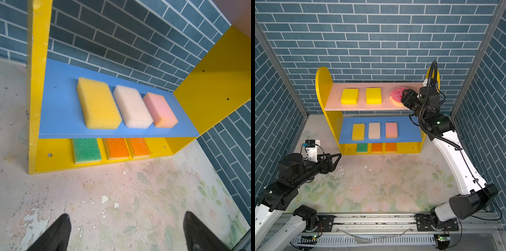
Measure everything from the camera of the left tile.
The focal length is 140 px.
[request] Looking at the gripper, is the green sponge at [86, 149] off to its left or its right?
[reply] Left
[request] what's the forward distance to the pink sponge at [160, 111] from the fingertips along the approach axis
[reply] 0.309 meters
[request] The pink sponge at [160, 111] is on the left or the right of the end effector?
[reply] Right
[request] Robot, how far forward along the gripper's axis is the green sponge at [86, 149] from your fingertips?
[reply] 0.260 meters
